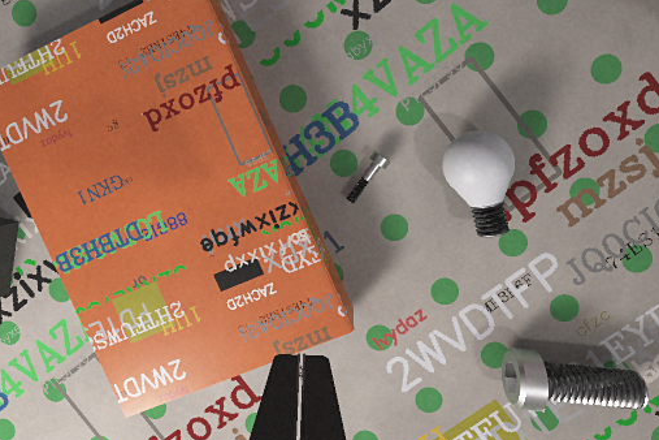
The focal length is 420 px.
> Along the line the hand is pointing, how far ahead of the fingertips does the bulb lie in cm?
10.1 centimetres.
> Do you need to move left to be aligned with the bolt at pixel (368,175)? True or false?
False.
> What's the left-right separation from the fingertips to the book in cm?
7.7 centimetres to the left.
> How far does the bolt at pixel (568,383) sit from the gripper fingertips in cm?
18.3 centimetres.
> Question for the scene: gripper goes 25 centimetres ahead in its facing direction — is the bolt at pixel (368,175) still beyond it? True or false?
False.
